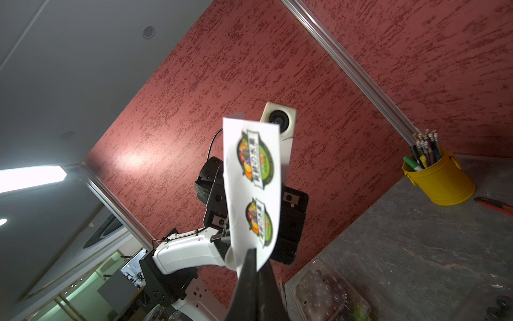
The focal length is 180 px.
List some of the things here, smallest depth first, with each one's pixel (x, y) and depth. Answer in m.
1. yellow bucket: [445, 182], 0.444 m
2. clear plastic container: [320, 293], 0.458 m

